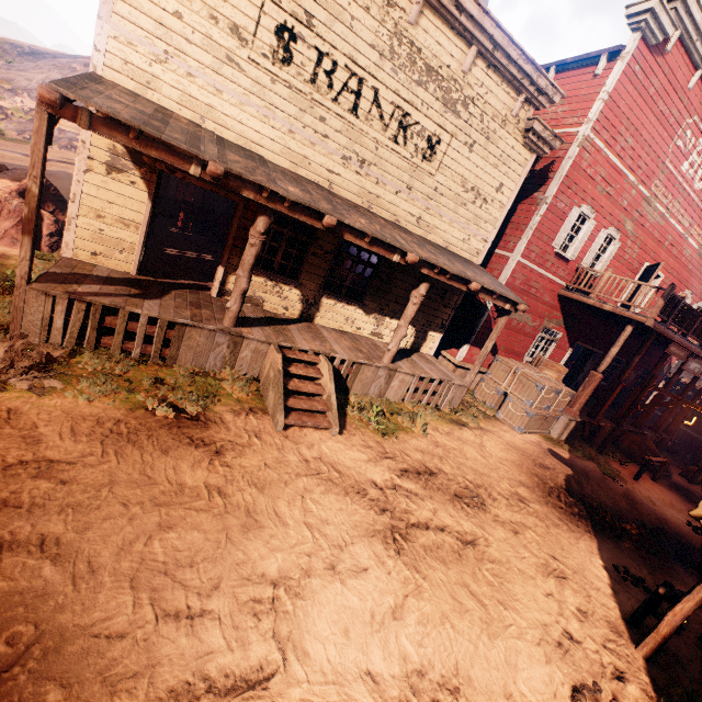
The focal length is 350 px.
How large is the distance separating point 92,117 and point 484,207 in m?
9.24

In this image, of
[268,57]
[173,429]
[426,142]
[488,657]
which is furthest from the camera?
[426,142]

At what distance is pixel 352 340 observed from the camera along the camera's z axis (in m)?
9.61

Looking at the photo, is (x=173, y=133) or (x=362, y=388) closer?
(x=173, y=133)

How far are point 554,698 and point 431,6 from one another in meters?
11.7

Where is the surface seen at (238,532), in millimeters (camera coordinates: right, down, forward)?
(-1314, 2121, 4102)

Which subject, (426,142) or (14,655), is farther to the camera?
(426,142)

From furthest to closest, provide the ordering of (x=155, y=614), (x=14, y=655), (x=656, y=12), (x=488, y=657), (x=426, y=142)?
1. (x=656, y=12)
2. (x=426, y=142)
3. (x=488, y=657)
4. (x=155, y=614)
5. (x=14, y=655)

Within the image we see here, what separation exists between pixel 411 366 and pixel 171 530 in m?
7.07

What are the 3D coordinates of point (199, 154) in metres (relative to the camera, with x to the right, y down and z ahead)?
(-2.22, -2.88, 5.14)

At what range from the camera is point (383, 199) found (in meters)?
8.90

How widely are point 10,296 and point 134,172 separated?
10.8 ft

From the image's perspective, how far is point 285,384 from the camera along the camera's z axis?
6.87m

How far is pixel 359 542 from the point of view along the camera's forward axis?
468cm

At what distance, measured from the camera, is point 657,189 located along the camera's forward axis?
42.6ft

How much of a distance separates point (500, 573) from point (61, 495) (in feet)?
19.0

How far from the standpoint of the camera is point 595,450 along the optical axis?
12609mm

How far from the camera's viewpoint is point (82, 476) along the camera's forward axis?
13.0 ft

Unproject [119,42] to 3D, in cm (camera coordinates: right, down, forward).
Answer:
(-390, -519, 589)

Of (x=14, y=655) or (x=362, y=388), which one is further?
(x=362, y=388)

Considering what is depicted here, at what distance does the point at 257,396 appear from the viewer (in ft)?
23.0

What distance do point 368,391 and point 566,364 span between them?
18706 millimetres

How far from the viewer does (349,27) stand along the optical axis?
277 inches
